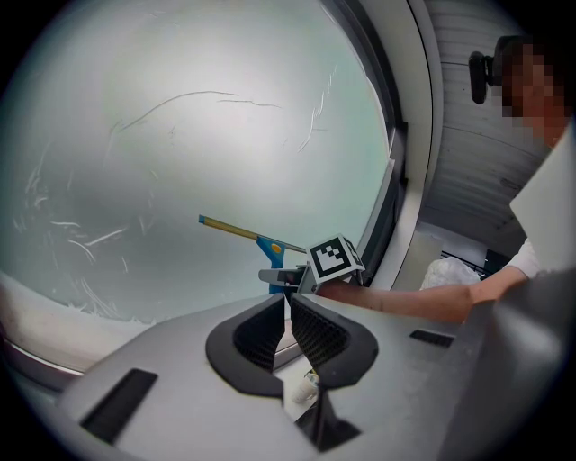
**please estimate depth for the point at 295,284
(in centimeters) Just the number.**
23

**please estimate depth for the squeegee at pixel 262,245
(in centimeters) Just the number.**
30

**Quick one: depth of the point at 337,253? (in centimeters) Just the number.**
20

